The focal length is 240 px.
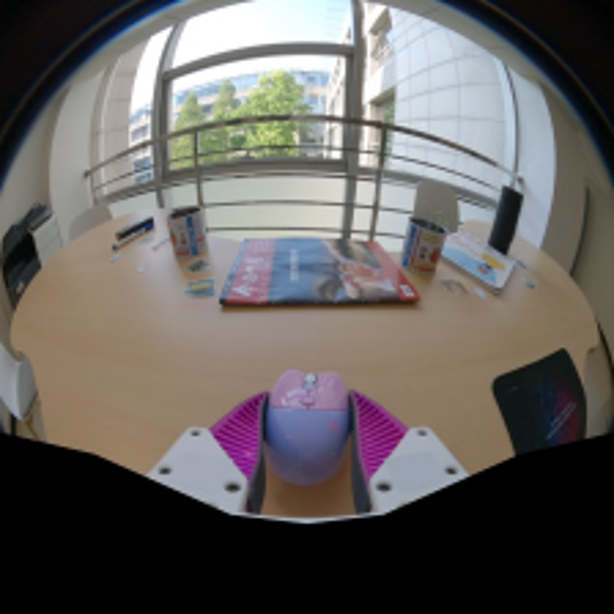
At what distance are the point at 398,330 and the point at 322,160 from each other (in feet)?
5.207

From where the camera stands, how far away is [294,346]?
256mm

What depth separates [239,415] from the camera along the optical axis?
0.117m

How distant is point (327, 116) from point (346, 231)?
89.1cm

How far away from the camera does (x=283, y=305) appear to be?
310 mm

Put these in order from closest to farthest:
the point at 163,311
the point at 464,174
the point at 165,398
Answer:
the point at 165,398 → the point at 163,311 → the point at 464,174

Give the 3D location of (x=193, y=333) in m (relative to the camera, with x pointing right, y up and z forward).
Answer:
(-0.138, -0.032, 0.265)

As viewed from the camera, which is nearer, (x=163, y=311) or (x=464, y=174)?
(x=163, y=311)

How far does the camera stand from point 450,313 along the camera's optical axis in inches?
12.09

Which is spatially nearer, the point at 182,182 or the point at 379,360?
the point at 379,360

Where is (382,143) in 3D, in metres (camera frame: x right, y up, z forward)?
(0.498, 1.079, 1.266)

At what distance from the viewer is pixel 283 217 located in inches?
67.37

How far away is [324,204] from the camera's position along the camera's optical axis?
161.2 cm

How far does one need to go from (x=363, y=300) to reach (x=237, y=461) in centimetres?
26.9

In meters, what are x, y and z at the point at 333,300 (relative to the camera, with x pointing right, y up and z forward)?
(0.033, 0.008, 0.313)

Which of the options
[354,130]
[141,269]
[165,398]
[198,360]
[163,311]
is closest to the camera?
[165,398]

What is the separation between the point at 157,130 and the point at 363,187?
1.723 meters

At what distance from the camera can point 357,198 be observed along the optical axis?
5.266 ft

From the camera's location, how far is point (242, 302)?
12.03 inches

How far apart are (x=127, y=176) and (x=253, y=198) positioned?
126.9cm

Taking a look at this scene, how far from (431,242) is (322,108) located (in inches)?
58.69

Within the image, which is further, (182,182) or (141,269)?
(182,182)

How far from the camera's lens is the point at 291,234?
1.792m
